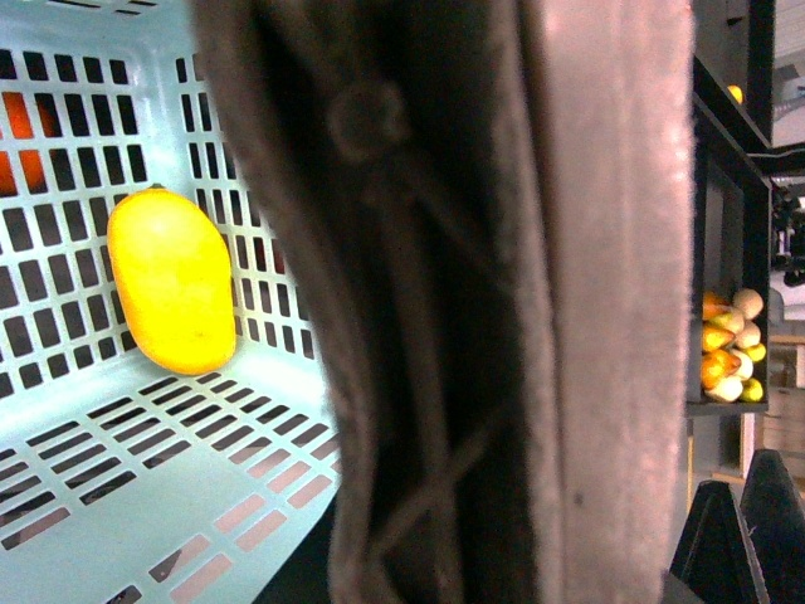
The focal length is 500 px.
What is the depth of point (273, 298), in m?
0.303
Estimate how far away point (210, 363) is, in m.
0.300
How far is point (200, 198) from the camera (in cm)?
30.0
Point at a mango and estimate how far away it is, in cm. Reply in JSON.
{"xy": [172, 278], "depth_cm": 26.9}
